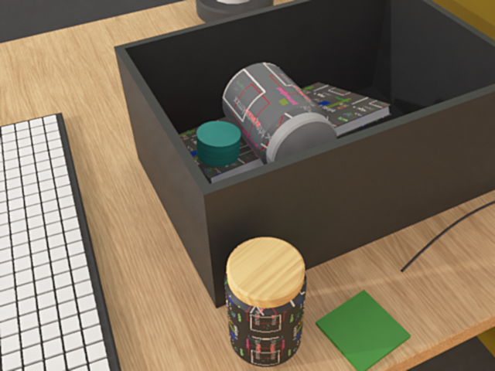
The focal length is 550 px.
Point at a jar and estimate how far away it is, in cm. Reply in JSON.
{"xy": [265, 301], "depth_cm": 44.2}
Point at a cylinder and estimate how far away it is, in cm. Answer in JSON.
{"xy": [218, 144], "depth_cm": 53.8}
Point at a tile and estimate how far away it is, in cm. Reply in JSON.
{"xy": [363, 331], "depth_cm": 54.1}
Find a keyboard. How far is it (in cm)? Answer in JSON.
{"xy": [48, 257], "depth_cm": 60.0}
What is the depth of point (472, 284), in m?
0.58
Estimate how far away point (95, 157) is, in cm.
73.9
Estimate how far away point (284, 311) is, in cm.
45.4
